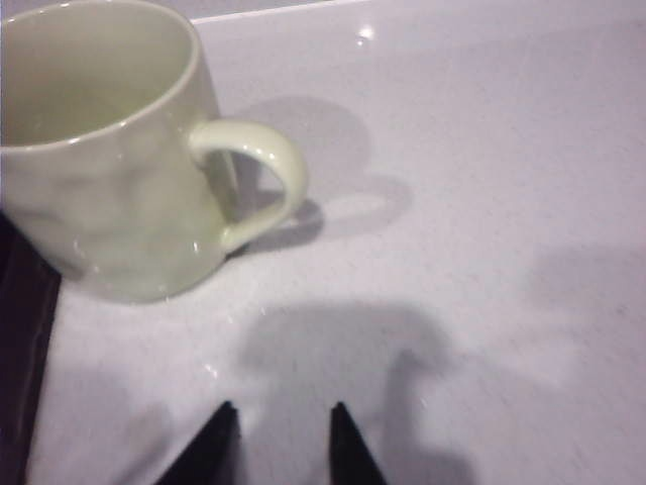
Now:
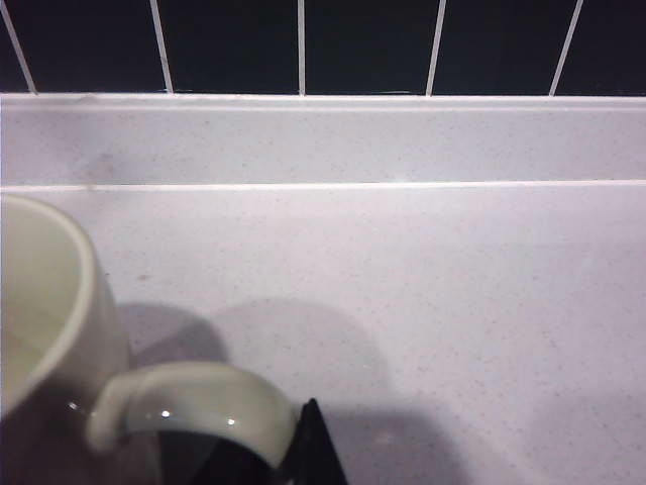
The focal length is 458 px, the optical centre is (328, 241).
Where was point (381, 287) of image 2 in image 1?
[360, 73]
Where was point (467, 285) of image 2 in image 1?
[424, 63]
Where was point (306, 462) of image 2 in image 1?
on the gripper
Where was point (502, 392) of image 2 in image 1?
[448, 121]
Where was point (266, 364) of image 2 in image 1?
[288, 127]
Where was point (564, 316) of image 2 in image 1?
[494, 73]
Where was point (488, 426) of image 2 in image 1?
[439, 139]
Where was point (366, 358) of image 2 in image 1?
[356, 115]
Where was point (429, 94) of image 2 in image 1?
out of view
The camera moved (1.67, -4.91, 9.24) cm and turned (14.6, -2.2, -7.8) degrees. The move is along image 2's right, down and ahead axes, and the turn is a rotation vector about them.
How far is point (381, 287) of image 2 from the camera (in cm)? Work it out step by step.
Same point in image 1: (360, 73)
Lens distortion: small
Corrected for the turn = (360, 73) rotated by (-14.6, 2.2, 7.8) degrees = (389, 202)
Disparity in y = 202 − 287 = -85 px
Pixels from centre = 202 − 241 = -39 px
Depth = (focal length × move down − pixels from centre × move ahead) ÷ disparity = (458 × (-4.91) − (-39) × 9.24) ÷ (-85) = (-2248.78 − (-360.36)) ÷ (-85) = -1888.42 ÷ (-85) = 22.2 cm
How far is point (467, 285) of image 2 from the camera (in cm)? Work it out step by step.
Same point in image 1: (424, 63)
Lens distortion: small
Corrected for the turn = (424, 63) rotated by (-14.6, 2.2, 7.8) degrees = (451, 201)
Disparity in y = 201 − 285 = -84 px
Pixels from centre = 201 − 241 = -40 px
Depth = (focal length × move down − pixels from centre × move ahead) ÷ disparity = (458 × (-4.91) − (-40) × 9.24) ÷ (-84) = (-2248.78 − (-369.6)) ÷ (-84) = -1879.18 ÷ (-84) = 22.4 cm
